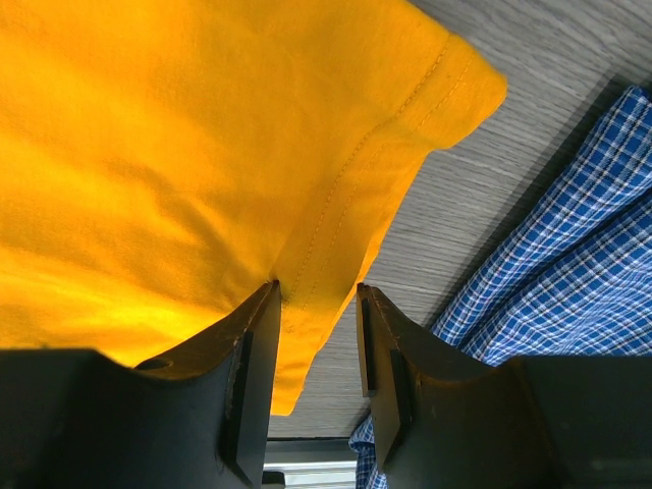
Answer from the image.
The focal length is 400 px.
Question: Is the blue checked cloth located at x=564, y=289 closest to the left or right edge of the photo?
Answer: right

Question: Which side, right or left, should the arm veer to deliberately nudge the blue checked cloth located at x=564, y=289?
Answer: right

